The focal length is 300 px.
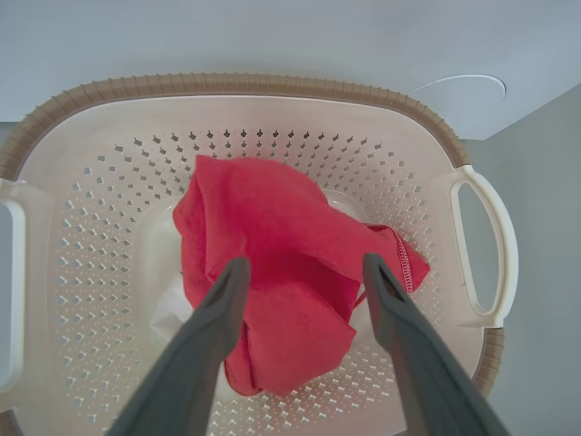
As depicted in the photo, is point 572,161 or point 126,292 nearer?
point 126,292

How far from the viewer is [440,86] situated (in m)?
0.253

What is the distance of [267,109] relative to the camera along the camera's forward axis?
8.23 inches

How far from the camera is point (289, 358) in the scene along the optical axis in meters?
0.178

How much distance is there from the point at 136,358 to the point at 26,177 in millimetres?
158

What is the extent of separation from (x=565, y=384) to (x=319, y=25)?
494 mm

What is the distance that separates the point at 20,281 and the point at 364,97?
0.746ft

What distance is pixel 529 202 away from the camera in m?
0.378

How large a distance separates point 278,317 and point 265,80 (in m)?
0.148

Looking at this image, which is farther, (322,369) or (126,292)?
(126,292)

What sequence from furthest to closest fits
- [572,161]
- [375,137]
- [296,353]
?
[572,161]
[375,137]
[296,353]

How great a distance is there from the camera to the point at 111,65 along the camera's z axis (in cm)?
21.0

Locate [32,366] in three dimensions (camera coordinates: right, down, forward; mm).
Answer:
(-133, 77, 157)

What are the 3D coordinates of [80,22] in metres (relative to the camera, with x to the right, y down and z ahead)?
(-0.122, -0.114, 0.171)

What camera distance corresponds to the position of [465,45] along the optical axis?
20.2cm

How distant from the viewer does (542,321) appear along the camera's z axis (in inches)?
13.63

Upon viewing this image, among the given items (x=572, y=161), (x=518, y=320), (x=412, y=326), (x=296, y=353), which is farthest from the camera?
(x=572, y=161)

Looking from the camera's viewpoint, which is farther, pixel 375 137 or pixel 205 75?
pixel 375 137

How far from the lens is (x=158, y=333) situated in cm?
28.0

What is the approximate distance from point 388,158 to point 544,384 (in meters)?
0.359

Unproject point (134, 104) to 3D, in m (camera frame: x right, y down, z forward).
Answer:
(-0.095, -0.069, 0.184)

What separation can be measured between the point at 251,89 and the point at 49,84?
161 millimetres

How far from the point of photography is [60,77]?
0.218m
